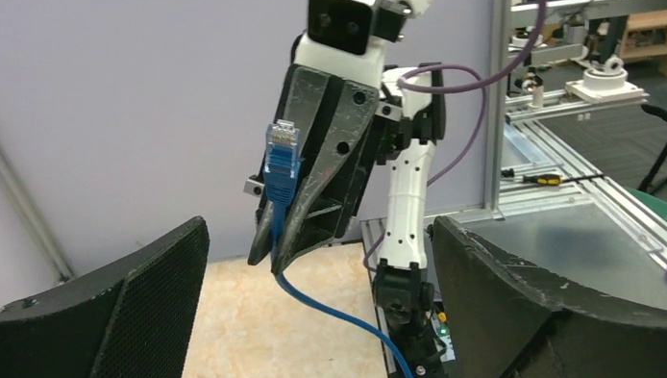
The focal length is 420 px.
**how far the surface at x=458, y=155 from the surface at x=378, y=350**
Around 43.9 cm, point to point.

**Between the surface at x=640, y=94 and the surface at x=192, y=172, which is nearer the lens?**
That would be the surface at x=192, y=172.

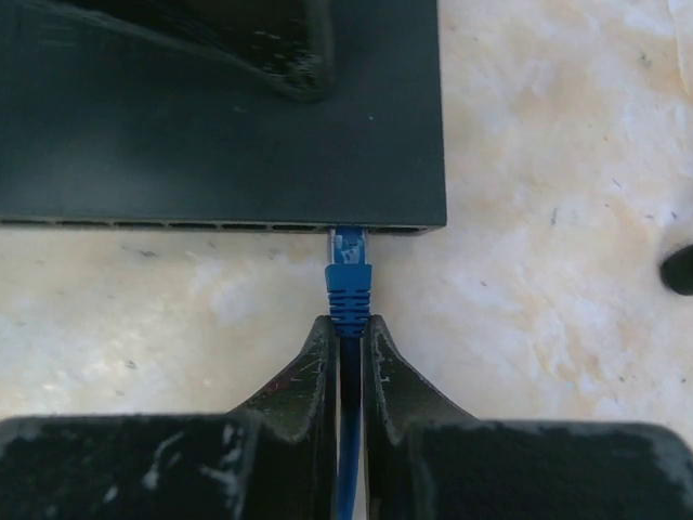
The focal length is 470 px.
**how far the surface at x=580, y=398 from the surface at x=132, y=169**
Around 16.7 cm, point to point.

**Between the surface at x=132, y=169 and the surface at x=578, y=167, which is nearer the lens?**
That would be the surface at x=132, y=169.

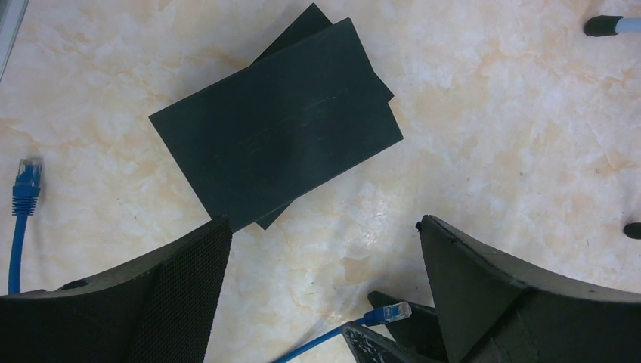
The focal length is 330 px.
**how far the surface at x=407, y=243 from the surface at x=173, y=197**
Around 22.4 cm, point to point.

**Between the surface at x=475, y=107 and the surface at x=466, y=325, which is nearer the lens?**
That would be the surface at x=466, y=325.

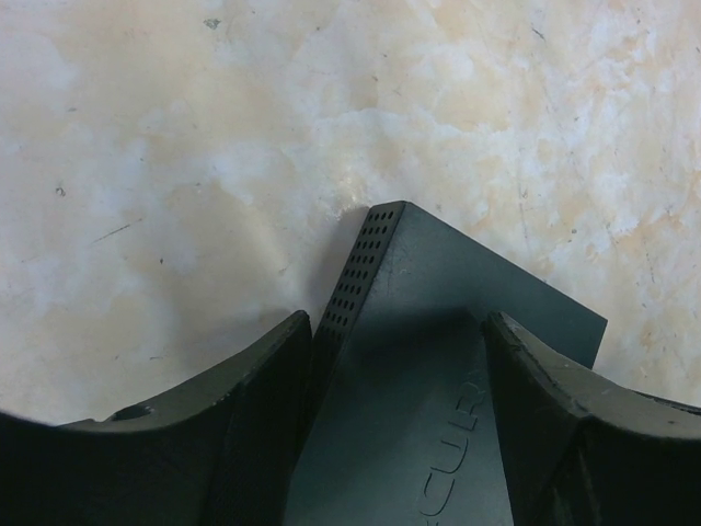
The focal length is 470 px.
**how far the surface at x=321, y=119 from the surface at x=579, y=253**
Around 12.7 cm, point to point.

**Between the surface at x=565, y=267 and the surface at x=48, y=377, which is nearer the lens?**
That would be the surface at x=48, y=377.

